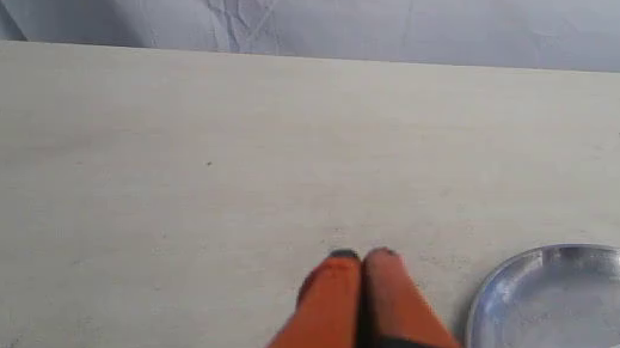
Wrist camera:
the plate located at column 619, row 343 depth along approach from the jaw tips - 20.4 cm
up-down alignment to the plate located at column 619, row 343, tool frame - 18.4 cm down
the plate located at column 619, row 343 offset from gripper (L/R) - 16.3 cm to the right
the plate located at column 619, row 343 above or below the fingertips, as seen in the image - below
